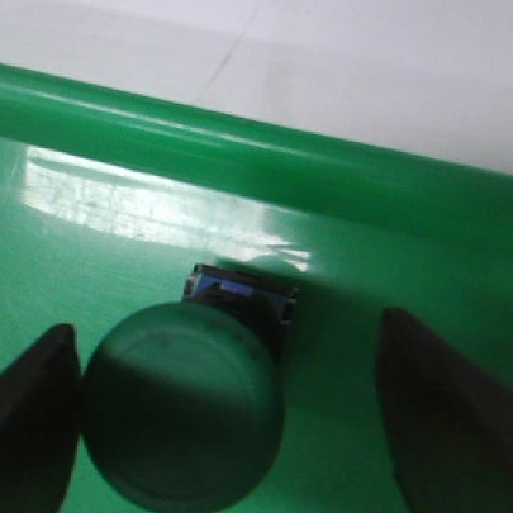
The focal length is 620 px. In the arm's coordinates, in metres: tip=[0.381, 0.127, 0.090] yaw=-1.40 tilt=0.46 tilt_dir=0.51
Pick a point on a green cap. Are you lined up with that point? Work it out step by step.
Green cap: pixel (184, 405)
Where the gripper would land: (237, 365)
Offset right in the image ≈ -0.008 m
Offset up in the image ≈ -0.006 m
Image right, in the arm's axes = (cos(yaw), sin(yaw)) = (cos(-1.40), sin(-1.40)) = (0.170, -0.985)
Image up, in the arm's axes = (-sin(yaw), cos(yaw)) = (0.985, 0.170)
Move = offset right × image right + offset up × image up = -0.008 × (0.170, -0.985) + (-0.006) × (0.985, 0.170) = (-0.007, 0.007) m
Goal = tip + move = (0.381, 0.127) + (-0.007, 0.007) = (0.374, 0.134) m
Distance to move = √((-0.007)² + 0.007²) = 0.010 m
Lined up (within 0.02 m)? 0.010 < 0.02, so yes
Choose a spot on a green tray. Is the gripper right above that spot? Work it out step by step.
Green tray: pixel (1, 202)
Where the gripper would land: (237, 365)
Offset right in the image ≈ -0.088 m
Offset up in the image ≈ 0.037 m
Image right, in the arm's axes = (cos(yaw), sin(yaw)) = (cos(-1.40), sin(-1.40)) = (0.170, -0.985)
Image up, in the arm's axes = (-sin(yaw), cos(yaw)) = (0.985, 0.170)
Move = offset right × image right + offset up × image up = -0.088 × (0.170, -0.985) + 0.037 × (0.985, 0.170) = (0.021, 0.093) m
Goal = tip + move = (0.381, 0.127) + (0.021, 0.093) = (0.402, 0.220) m
Distance to move = √(0.021² + 0.093²) = 0.095 m
Lined up (within 0.02 m)? 0.095 ≥ 0.02, so no
